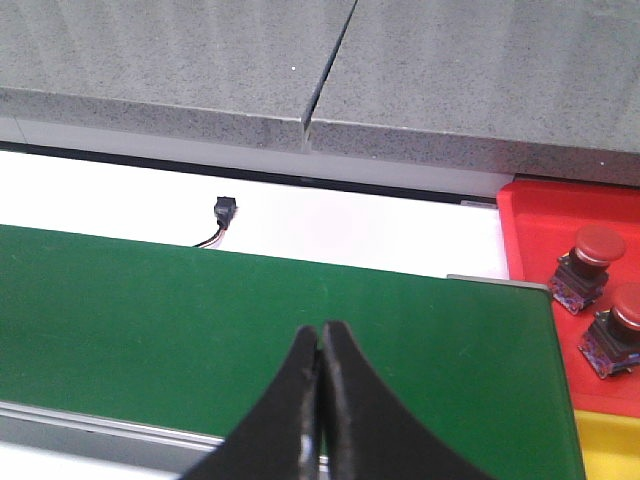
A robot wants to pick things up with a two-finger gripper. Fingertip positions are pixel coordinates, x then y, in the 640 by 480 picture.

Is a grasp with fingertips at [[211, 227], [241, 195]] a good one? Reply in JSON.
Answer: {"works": false, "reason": "slips"}

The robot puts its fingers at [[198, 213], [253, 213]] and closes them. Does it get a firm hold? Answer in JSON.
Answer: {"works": true}

